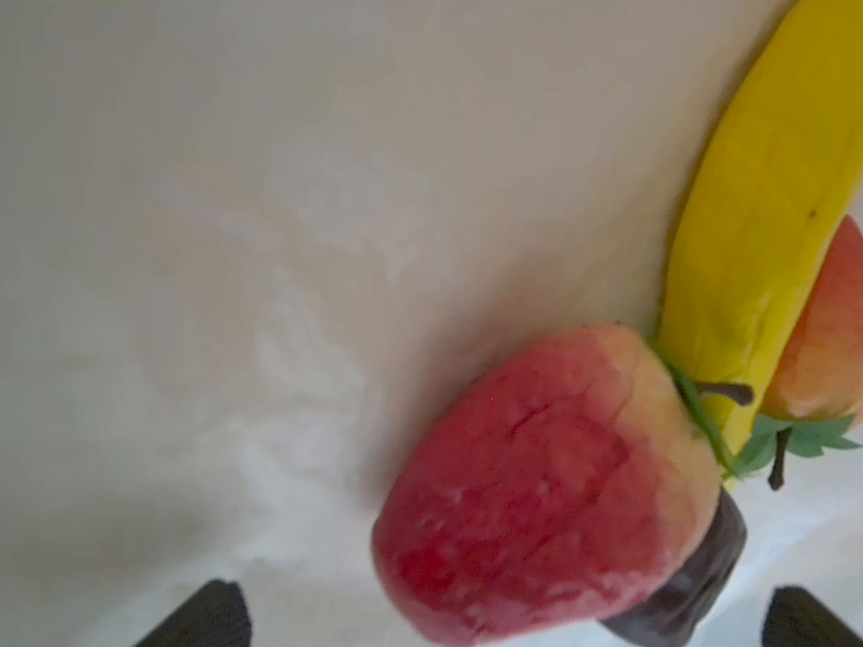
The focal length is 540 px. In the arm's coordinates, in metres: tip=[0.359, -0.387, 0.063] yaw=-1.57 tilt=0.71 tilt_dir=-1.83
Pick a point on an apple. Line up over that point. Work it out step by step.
Apple: pixel (542, 490)
Going straight down, the gripper lands at: (509, 614)
Offset right in the image ≈ 0.013 m
Offset up in the image ≈ 0.016 m
Image right, in the arm's axes = (cos(yaw), sin(yaw)) = (cos(-1.57), sin(-1.57)) = (0.001, -1.000)
Image up, in the arm's axes = (-sin(yaw), cos(yaw)) = (1.000, 0.001)
Move = offset right · image right + offset up · image up = 0.013 · (0.001, -1.000) + 0.016 · (1.000, 0.001) = (0.016, -0.013) m
New position = tip + move = (0.359, -0.387) + (0.016, -0.013) = (0.375, -0.400) m
Length of the move = √(0.016² + (-0.013)²) = 0.021 m
Lined up before moving (within 0.02 m)? 0.021 ≥ 0.02, so no
